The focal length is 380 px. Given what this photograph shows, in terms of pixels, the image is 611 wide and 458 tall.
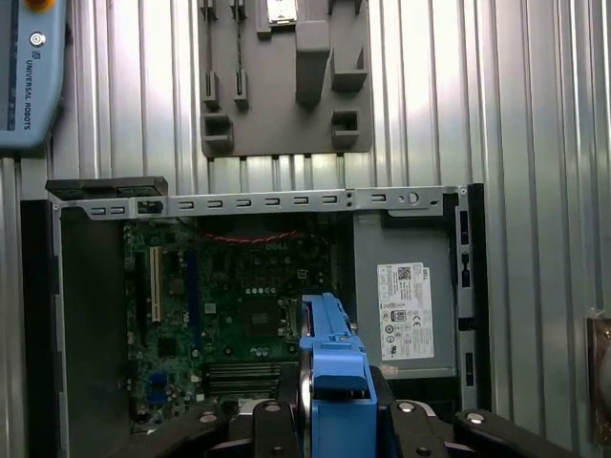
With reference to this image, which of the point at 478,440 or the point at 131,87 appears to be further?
the point at 131,87

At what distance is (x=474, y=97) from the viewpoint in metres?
0.469

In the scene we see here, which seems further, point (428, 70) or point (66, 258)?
point (428, 70)

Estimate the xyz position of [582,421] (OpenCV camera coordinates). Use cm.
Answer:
(34.6, 23.4, 46.7)

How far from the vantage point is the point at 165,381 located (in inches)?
17.30

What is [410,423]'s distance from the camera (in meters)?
0.101

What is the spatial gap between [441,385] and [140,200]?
0.927 ft

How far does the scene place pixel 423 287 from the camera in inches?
12.02

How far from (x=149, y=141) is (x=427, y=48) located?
36.5 centimetres

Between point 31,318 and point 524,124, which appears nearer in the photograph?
point 31,318

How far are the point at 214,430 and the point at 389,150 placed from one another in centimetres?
42.1

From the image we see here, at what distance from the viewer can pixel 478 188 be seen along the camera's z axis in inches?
11.52

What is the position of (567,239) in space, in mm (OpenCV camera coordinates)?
(329, 6, 469)

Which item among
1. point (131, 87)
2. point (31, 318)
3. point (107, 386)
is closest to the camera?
point (31, 318)

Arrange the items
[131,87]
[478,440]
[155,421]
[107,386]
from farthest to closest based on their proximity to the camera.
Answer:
[131,87] → [155,421] → [107,386] → [478,440]

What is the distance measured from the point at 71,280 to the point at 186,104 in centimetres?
25.6

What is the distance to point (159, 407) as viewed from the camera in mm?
440

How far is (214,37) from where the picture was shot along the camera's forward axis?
0.455 m

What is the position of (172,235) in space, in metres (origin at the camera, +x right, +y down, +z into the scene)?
(-0.156, 0.001, 0.442)

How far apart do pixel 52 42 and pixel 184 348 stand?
38.4 centimetres

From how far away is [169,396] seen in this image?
1.429 feet

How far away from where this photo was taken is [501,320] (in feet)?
1.530

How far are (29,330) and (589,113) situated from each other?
642 mm
